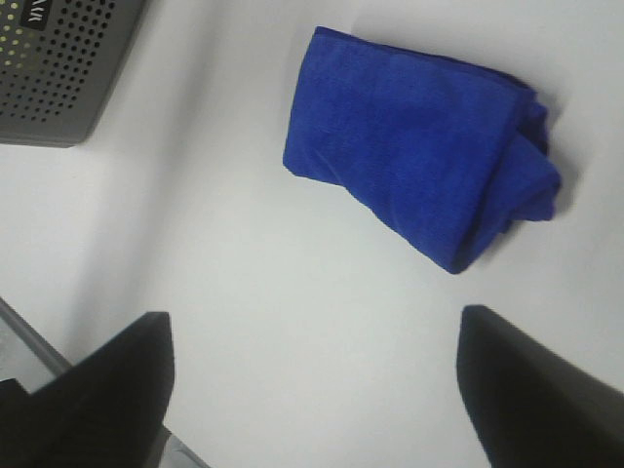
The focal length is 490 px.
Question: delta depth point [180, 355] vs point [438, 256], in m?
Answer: 0.162 m

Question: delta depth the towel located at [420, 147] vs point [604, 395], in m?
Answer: 0.212 m

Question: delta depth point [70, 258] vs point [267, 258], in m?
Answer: 0.162 m

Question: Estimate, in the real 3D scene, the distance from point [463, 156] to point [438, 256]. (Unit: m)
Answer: 0.060 m

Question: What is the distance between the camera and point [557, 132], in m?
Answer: 0.289 m

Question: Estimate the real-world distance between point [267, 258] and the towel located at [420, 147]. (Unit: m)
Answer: 0.162 m

